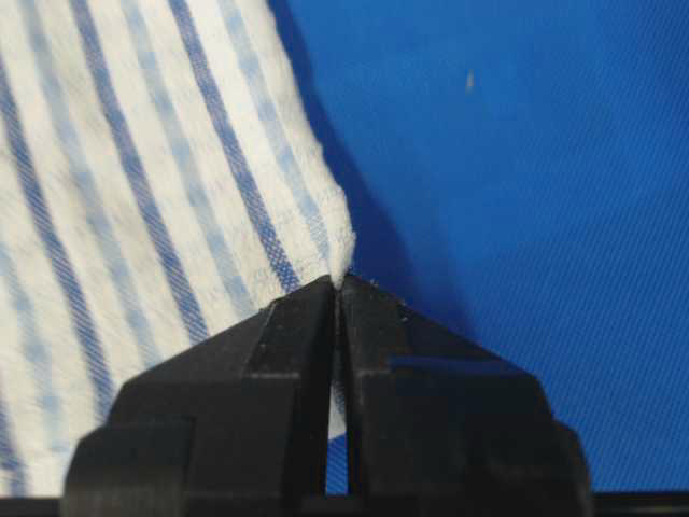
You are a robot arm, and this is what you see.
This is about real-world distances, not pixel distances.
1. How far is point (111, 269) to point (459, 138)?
About 98 mm
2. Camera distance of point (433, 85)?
About 194 mm
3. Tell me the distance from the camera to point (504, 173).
About 189 mm
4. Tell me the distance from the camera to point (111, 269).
About 176 mm
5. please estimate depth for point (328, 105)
About 193 mm
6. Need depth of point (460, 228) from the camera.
About 187 mm
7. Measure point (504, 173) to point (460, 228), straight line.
About 20 mm
